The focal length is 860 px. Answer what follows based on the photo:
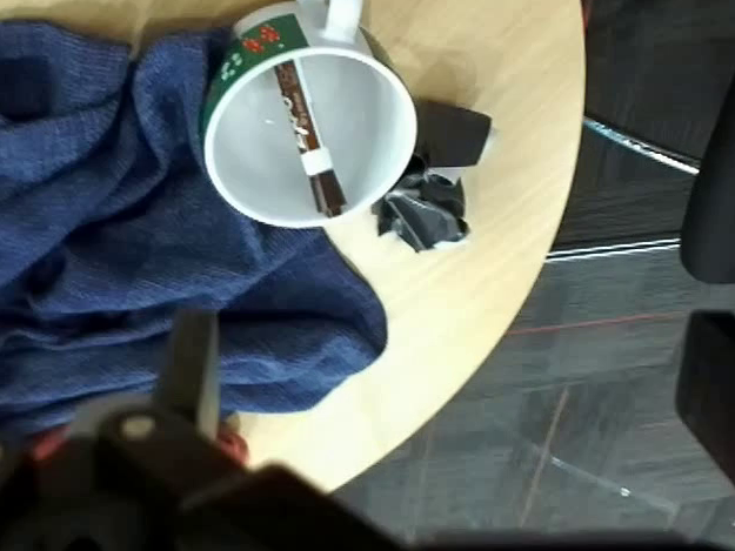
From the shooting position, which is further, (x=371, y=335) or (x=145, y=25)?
(x=371, y=335)

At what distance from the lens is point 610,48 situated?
1379mm

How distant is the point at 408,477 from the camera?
2238 millimetres

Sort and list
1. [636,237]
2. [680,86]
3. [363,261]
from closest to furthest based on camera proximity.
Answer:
[363,261], [680,86], [636,237]

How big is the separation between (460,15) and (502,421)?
1.717m

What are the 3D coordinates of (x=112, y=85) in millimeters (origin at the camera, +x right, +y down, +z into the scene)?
(-149, -111, 489)

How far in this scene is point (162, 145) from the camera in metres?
0.520

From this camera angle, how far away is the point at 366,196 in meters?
0.513

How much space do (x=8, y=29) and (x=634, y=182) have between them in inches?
54.16

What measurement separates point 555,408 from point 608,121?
986 mm

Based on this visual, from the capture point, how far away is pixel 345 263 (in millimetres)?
662

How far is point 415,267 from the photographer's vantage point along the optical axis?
0.688 metres

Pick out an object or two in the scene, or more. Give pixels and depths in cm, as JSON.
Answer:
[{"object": "round white ceramic mug", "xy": [375, 119], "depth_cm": 51.8}, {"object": "slim brown-and-white marker", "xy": [308, 135], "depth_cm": 49.5}]

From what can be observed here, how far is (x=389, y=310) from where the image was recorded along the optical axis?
0.715 meters

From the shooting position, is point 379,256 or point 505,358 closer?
point 379,256

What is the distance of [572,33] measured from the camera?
57.6cm

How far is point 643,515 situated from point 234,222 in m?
2.370

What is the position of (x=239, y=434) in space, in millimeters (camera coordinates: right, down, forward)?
(-115, 142, 768)
